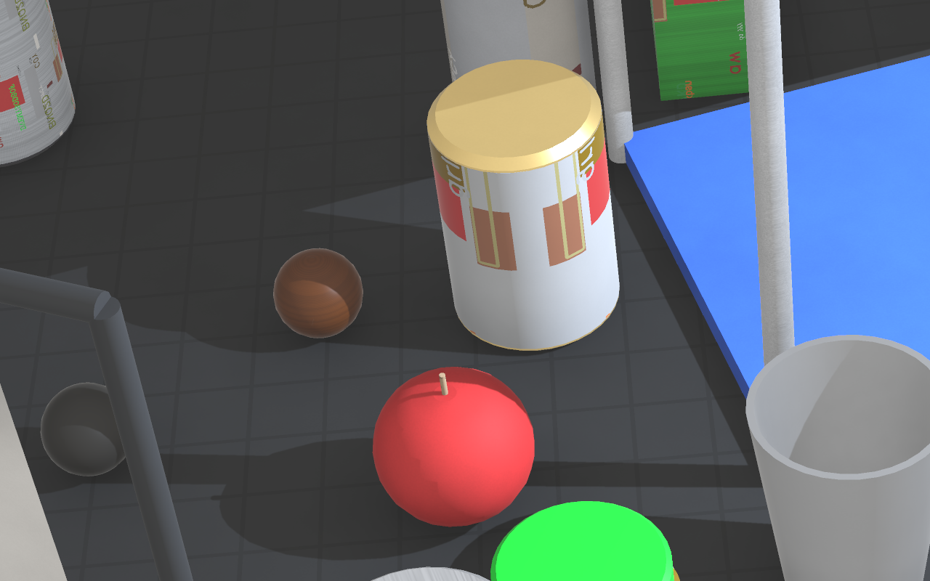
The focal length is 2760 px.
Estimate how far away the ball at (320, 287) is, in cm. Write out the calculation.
Physical span ≈ 3.9 cm
Opposite edges: (298, 333), (338, 253)
Apparent span = √((338 - 298)² + (333 - 253)²) = 89 px
Distance from the camera = focal length · physical span / apparent span = 2760 · 3.9 / 89 = 120.9 cm
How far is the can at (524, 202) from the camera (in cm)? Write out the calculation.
Physical span ≈ 12.7 cm
Opposite edges: (507, 60), (543, 349)
Apparent span = √((543 - 507)² + (349 - 60)²) = 291 px
Distance from the camera = focal length · physical span / apparent span = 2760 · 12.7 / 291 = 120.5 cm
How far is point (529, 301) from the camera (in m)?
1.185
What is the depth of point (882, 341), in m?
1.051
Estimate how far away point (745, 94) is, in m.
1.327
